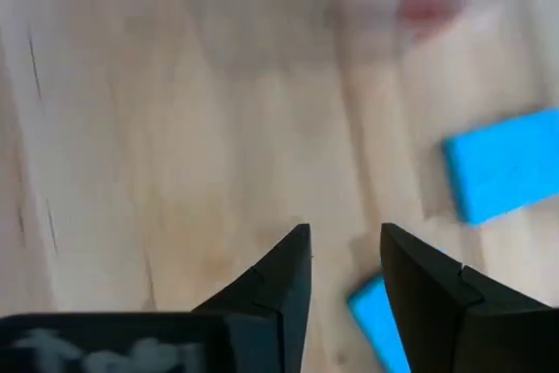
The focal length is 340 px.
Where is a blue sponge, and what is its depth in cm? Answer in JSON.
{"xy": [510, 165], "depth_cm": 23.9}
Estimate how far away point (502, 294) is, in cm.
6.2
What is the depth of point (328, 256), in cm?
21.5
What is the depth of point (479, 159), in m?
0.231
